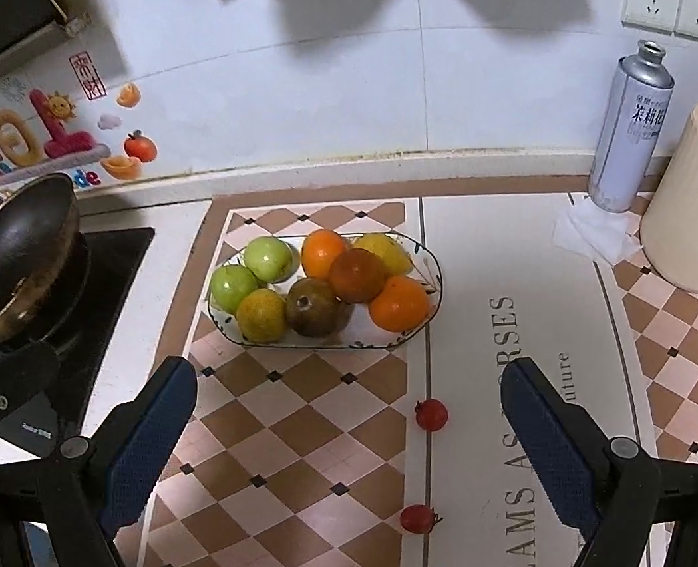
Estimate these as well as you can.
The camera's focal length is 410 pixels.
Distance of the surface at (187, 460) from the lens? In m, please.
Roughly 0.395 m
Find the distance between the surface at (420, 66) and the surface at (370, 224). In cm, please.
Roughly 22.0 cm
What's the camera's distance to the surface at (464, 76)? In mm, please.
Roughly 455 mm
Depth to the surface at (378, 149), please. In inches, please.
Roughly 22.2 in
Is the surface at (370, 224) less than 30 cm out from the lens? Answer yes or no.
No
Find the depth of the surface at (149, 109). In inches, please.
Roughly 20.1 in
